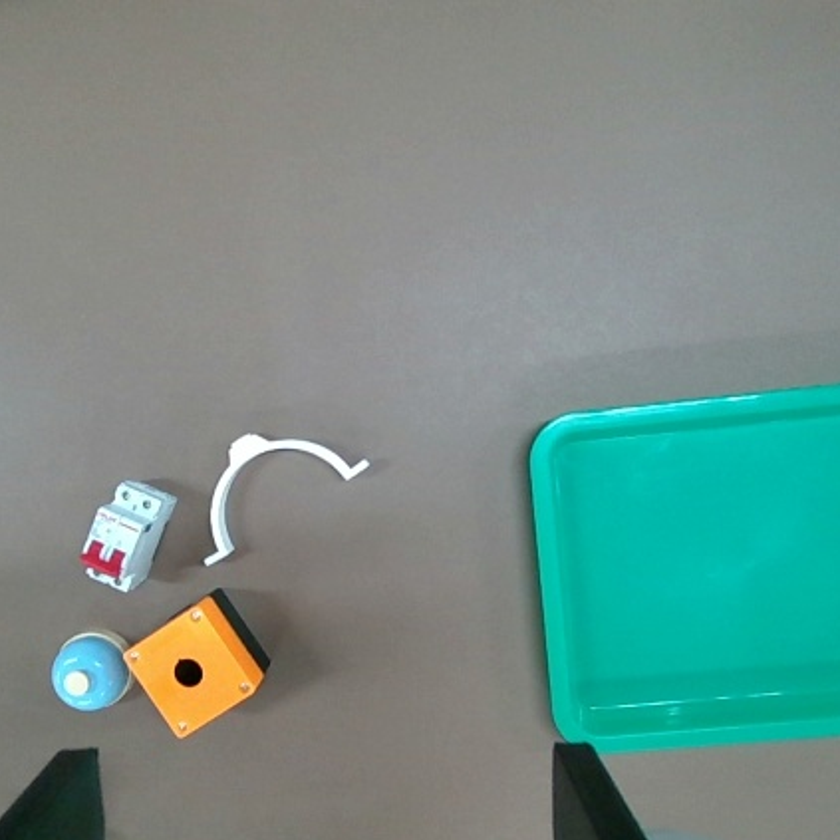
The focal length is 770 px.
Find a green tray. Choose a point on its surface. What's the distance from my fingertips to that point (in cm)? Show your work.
Where the fingertips would meet: pixel (327, 759), depth: about 16.4 cm
Green tray: pixel (773, 564), depth: about 59.2 cm
Forward = object depth - fingertip depth = 59.2 - 16.4 = 42.8 cm
Right of the fingertips: about 31.7 cm
Down from the fingertips: about 0.6 cm
Distance = sqrt(forward^2 + right^2 + down^2) = sqrt(42.8^2 + 31.7^2 + 0.6^2) = 53.3 cm
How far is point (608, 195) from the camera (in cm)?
57.7
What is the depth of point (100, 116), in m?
0.598
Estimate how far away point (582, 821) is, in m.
0.124
